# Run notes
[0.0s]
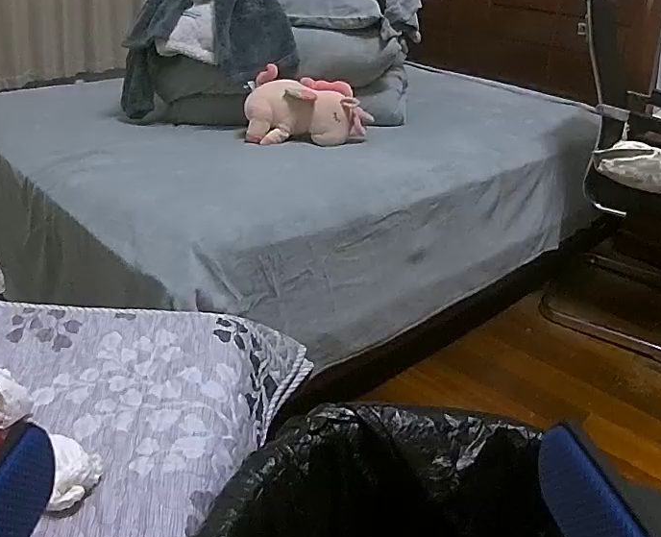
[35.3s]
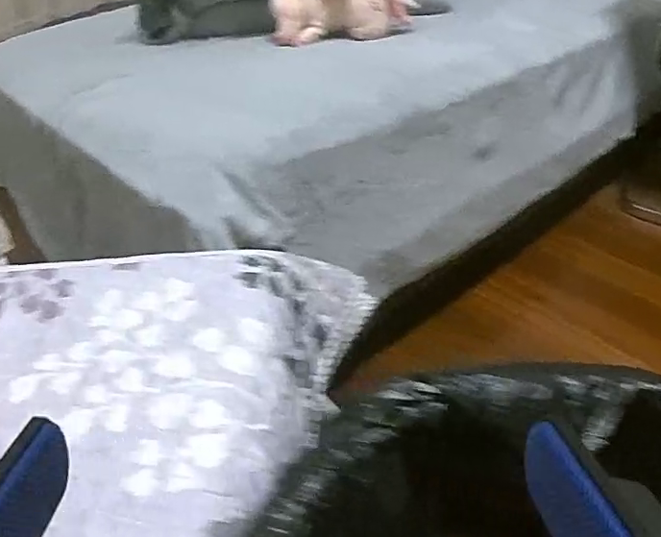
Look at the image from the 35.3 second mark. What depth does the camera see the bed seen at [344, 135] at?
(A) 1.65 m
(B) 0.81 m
B
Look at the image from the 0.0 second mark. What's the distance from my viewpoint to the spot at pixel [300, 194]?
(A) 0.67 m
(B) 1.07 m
B
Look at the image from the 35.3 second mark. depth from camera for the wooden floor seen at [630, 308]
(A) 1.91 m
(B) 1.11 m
B
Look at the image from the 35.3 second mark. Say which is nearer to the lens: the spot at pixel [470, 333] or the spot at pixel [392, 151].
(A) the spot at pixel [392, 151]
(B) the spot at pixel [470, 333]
A
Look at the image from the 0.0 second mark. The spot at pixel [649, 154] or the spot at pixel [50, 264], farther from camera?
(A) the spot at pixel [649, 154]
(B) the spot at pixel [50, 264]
A
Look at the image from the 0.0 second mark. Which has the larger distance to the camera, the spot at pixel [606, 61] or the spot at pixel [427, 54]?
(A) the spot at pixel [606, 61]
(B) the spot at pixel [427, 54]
B
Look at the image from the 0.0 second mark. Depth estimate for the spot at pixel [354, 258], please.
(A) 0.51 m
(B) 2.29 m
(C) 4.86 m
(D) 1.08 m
D
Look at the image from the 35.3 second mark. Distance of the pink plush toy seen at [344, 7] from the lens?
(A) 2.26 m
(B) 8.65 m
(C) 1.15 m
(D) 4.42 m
C
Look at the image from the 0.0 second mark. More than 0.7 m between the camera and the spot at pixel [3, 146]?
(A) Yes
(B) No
A
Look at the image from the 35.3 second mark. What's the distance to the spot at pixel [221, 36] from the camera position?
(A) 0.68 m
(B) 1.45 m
B
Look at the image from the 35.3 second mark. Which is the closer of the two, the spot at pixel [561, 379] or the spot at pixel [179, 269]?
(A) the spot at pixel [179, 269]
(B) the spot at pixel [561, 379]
B
